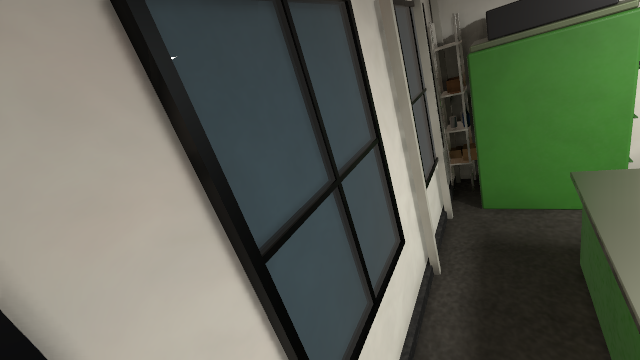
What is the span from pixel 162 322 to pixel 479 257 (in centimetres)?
308.4

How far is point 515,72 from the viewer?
2.835m

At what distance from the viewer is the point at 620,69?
8.098 ft

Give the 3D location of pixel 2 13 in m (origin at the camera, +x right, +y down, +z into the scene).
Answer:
(-0.584, -0.307, 0.509)

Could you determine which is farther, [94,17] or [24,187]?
[94,17]

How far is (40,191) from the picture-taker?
1.768 feet

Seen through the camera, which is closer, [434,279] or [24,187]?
[24,187]

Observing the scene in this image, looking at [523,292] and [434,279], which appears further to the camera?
[434,279]

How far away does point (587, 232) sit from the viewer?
2189 millimetres

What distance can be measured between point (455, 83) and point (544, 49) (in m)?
1.081

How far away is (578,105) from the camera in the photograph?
271.5cm

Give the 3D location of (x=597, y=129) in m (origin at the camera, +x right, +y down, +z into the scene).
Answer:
(2.734, -0.498, 2.727)

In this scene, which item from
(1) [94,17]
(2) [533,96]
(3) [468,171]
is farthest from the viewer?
(3) [468,171]

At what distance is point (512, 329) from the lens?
2.174 metres

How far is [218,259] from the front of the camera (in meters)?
0.857

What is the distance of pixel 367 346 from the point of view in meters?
1.672

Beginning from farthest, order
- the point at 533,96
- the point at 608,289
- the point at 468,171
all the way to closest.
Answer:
the point at 468,171
the point at 533,96
the point at 608,289

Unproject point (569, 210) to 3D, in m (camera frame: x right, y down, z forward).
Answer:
(2.853, 0.349, 3.164)

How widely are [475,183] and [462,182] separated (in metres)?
0.192

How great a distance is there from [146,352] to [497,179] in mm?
3775

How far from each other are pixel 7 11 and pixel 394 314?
233.5cm

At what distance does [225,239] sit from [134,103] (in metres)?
0.455

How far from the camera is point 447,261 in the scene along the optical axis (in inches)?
118.60
